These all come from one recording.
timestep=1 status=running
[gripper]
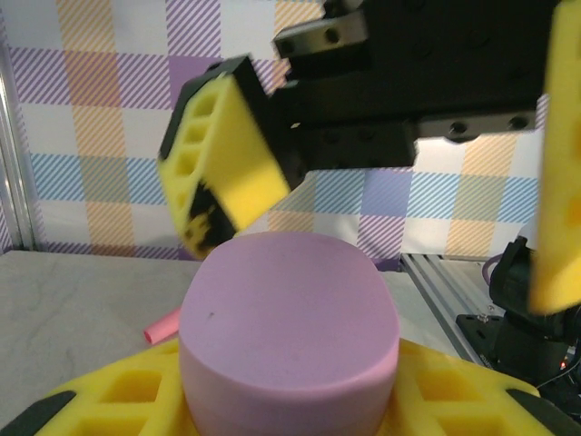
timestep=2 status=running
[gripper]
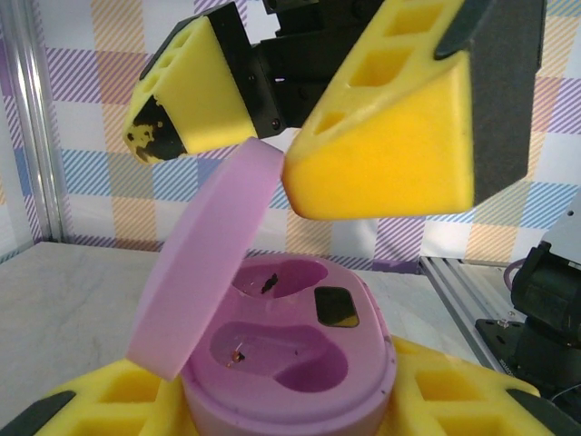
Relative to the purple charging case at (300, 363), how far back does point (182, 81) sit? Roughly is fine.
approximately 8 cm

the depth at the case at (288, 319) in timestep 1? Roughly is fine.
approximately 6 cm

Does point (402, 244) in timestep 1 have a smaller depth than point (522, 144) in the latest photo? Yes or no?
no

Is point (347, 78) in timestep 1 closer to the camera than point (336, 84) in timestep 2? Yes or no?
no

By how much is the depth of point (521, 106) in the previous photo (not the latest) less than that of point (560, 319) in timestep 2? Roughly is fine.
21 cm

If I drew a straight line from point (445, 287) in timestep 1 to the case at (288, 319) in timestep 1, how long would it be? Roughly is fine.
approximately 59 cm

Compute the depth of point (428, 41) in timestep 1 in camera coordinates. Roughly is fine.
approximately 11 cm

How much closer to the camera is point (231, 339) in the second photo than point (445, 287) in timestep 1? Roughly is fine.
51 cm

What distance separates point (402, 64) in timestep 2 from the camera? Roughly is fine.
approximately 7 cm

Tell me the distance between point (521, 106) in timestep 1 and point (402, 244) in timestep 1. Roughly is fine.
approximately 60 cm

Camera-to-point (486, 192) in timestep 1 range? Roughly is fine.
approximately 66 cm

